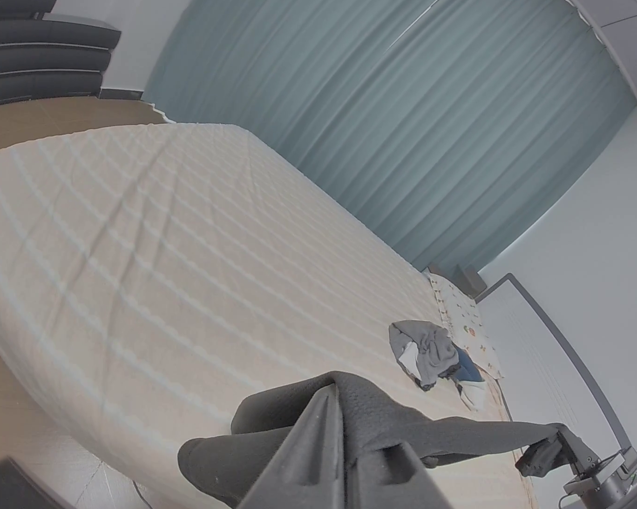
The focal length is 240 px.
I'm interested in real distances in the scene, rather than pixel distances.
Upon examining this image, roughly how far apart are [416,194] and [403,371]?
1.331m

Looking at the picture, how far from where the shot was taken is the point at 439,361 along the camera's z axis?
25.29 inches

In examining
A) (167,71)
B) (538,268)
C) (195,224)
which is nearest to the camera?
(195,224)

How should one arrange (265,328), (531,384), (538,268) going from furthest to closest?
(538,268) > (531,384) > (265,328)

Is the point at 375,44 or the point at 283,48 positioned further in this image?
the point at 283,48

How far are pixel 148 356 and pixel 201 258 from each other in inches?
9.70

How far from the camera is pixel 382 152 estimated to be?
1.565 m

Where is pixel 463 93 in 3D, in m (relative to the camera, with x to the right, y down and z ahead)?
(0.925, -1.084, 1.262)

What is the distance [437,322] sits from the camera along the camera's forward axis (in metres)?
1.084

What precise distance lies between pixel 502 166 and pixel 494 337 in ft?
3.891

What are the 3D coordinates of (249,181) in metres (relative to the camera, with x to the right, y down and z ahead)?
(-0.268, -0.280, 0.908)

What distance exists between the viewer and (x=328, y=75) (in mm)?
1426

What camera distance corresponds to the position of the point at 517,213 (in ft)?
4.897

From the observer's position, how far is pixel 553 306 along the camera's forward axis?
954mm

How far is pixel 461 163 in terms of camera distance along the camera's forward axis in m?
1.458

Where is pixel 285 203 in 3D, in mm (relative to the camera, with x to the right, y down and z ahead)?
(-134, -206, 976)

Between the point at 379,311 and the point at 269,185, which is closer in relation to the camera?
the point at 379,311

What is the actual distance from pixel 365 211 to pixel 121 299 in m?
1.627

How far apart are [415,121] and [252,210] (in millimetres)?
1302

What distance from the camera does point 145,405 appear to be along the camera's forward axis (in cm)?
25.5

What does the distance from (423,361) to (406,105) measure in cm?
153.8

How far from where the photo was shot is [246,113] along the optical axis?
1656 mm
